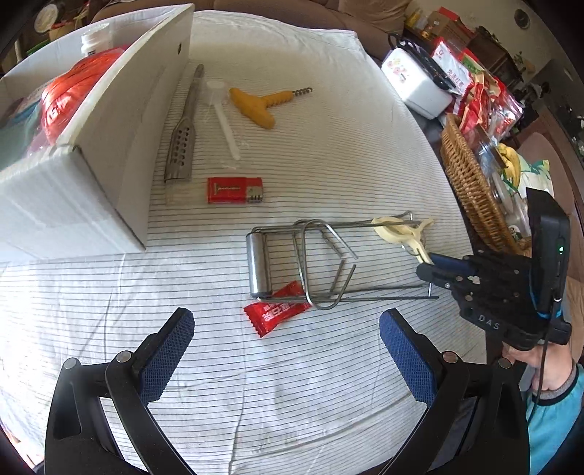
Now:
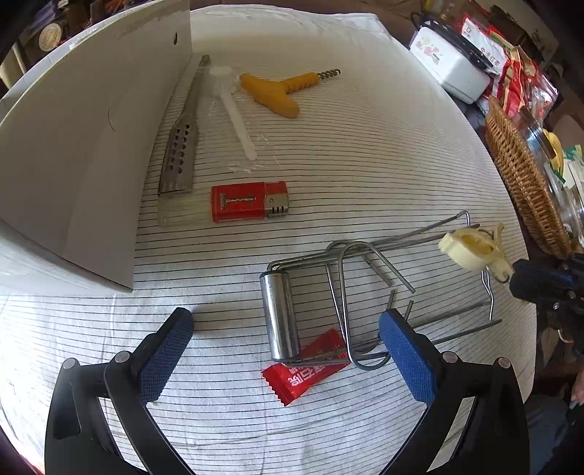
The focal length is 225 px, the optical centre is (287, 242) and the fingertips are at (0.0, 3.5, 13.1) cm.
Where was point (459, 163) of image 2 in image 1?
[407, 170]
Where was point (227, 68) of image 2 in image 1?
[220, 82]
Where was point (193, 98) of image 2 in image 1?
[191, 105]
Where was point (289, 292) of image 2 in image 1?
[266, 249]
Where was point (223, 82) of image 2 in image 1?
[216, 93]
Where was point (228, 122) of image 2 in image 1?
[219, 128]
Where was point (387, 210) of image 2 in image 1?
[336, 203]
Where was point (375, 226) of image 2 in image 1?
[327, 214]
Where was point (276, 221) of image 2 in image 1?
[253, 206]
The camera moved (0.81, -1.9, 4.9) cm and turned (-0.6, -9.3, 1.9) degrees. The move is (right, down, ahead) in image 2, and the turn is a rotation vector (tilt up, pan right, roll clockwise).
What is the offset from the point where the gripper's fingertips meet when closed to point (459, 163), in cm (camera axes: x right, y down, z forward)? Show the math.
Match in image 1: (407, 170)
Lens distortion: too large to triangulate
Depth by eye ≈ 19.7 cm
Right of the camera ≈ 20.5 cm
Down from the camera ≈ -9.4 cm
From the fingertips = (right, down, depth) − fingertips = (20.5, -9.4, 19.7) − (0.0, 3.5, 13.1) = (20.5, -12.9, 6.6) cm
Would the fingertips close on that exact spot? no
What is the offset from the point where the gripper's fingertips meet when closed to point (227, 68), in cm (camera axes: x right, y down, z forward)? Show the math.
Match in image 1: (220, 82)
Lens distortion: too large to triangulate
Depth by eye ≈ 15.8 cm
Right of the camera ≈ -5.5 cm
Down from the camera ≈ -16.2 cm
From the fingertips = (right, down, depth) − fingertips = (-5.5, -16.2, 15.8) − (0.0, 3.5, 13.1) = (-5.5, -19.7, 2.7) cm
Would the fingertips close on that exact spot? no
